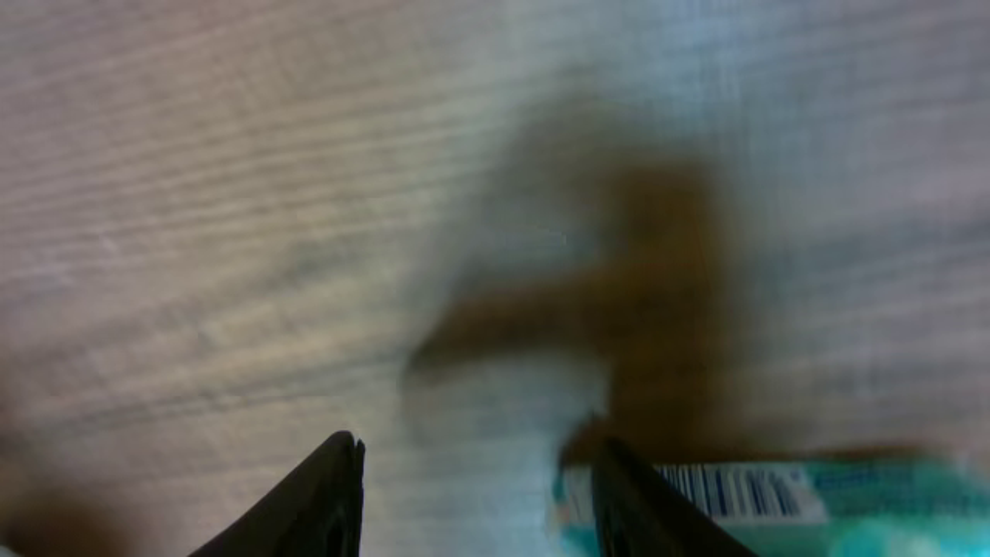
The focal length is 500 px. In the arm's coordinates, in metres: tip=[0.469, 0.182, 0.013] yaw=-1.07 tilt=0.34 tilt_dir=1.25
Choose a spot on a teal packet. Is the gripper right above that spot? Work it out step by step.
Teal packet: at (871, 508)
Where the gripper would land: (509, 416)
Error right in the image ≈ 0.072 m
Error up in the image ≈ -0.008 m
Image right, in the arm's axes = (cos(yaw), sin(yaw)) = (cos(-1.07), sin(-1.07)) = (0.480, -0.877)
Image up, in the arm's axes = (-sin(yaw), cos(yaw)) = (0.877, 0.480)
Move = error right × image right + error up × image up = 0.072 × (0.480, -0.877) + (-0.008) × (0.877, 0.480) = (0.028, -0.067) m
New position = tip + move = (0.469, 0.182) + (0.028, -0.067) = (0.497, 0.115) m
Length of the move = √(0.028² + (-0.067)²) = 0.073 m
Lined up (within 0.02 m)? 0.073 ≥ 0.02, so no
